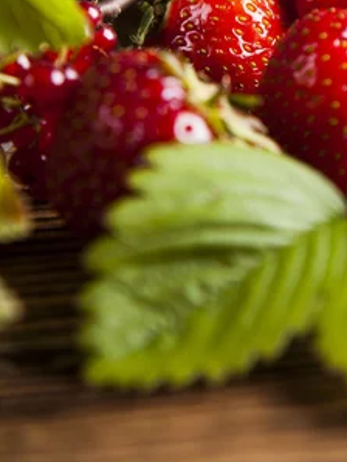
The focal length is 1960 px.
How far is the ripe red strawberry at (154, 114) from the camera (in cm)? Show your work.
Edges: (58, 212), (256, 119)
Actual size: about 3.1 cm
Apparent size = sqrt((256 - 58)^2 + (212 - 119)^2) = 219 px
Depth = focal length * actual size / apparent size = 1960 * 3.1 / 219 = 27.7 cm
